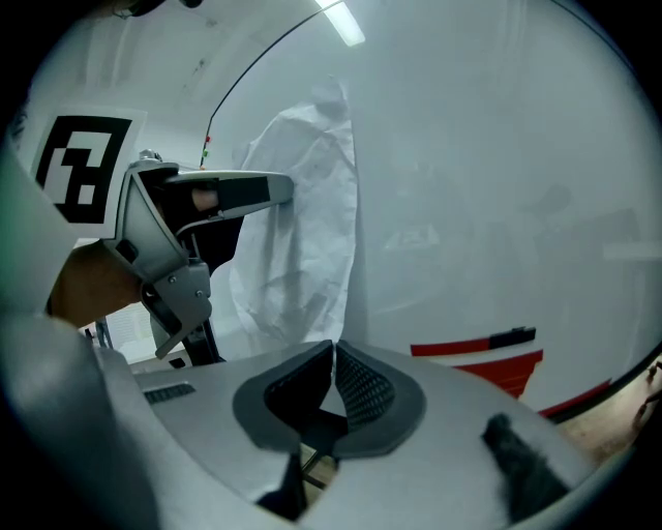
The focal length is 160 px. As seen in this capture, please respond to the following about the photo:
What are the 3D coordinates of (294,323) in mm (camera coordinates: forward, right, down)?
(165, -44, 66)

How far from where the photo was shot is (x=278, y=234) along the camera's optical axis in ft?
0.547

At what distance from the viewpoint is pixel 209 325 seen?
1.168ft

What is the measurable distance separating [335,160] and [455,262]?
0.125 metres

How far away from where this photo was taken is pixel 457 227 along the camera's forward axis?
84 millimetres

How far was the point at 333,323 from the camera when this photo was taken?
0.138m

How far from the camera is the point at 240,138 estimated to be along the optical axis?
0.737 feet

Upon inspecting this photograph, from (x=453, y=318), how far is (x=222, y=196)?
7.15 inches

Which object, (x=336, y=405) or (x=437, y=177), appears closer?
(x=437, y=177)

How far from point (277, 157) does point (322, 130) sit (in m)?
0.066

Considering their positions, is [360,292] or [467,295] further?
[360,292]

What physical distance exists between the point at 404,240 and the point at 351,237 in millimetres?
41

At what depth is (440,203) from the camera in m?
0.088

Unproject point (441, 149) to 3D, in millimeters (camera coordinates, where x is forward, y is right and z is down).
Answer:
(82, 75, -81)

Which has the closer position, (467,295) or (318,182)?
(467,295)

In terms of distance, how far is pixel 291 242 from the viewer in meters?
0.157

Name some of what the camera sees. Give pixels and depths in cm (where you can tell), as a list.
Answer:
- thin paper (309, 206): 14.2 cm
- black marker (486, 348)

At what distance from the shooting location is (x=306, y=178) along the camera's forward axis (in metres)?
0.142
